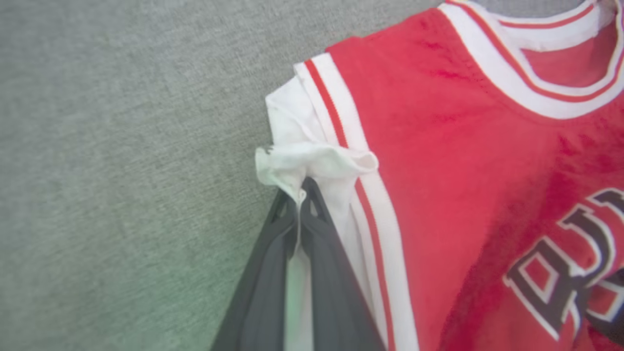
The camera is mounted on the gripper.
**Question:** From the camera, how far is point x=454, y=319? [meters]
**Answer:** 0.102 m

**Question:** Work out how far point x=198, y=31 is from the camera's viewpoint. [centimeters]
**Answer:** 10.7 cm

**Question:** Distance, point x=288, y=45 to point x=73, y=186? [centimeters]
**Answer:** 11.0 cm

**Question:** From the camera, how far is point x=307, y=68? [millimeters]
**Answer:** 105 mm

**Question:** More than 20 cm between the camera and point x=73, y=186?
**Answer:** No

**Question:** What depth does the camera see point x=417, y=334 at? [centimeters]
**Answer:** 9.7 cm

